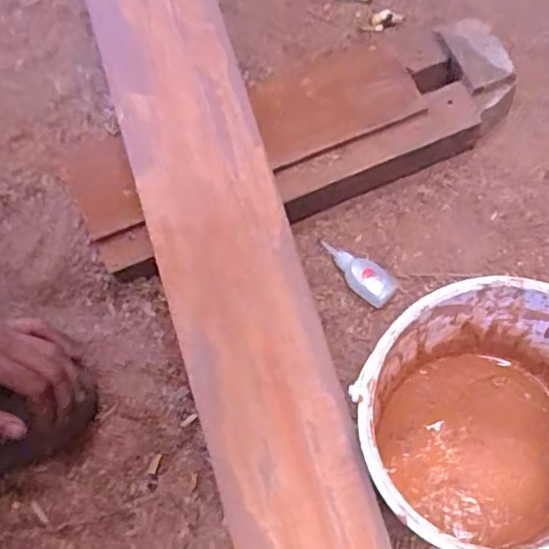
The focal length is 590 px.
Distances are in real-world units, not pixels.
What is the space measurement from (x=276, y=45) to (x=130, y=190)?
0.26 m

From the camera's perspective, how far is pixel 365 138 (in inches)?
23.60

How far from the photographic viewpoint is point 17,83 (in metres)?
0.76

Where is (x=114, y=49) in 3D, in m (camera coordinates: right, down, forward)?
(-0.120, -0.176, 0.592)

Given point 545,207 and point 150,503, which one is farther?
point 545,207

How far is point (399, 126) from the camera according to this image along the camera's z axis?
1.962 feet

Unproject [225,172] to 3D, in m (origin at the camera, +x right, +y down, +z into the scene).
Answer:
(-0.031, -0.075, 0.522)

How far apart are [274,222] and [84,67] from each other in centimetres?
37.4

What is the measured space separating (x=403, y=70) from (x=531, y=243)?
21.5 centimetres

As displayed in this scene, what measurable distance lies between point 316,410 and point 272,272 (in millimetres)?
114

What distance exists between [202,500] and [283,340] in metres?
0.17

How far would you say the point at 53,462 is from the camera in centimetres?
55.8

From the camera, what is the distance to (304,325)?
45.7 centimetres

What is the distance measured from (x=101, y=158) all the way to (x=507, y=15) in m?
0.48

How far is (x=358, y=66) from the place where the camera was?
0.64 m

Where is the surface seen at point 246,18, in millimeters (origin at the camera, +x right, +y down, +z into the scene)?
(-16, -278, 775)

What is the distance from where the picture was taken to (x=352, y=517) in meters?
0.39

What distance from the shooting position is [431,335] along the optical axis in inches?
16.84

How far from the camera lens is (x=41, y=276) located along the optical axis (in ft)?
2.09
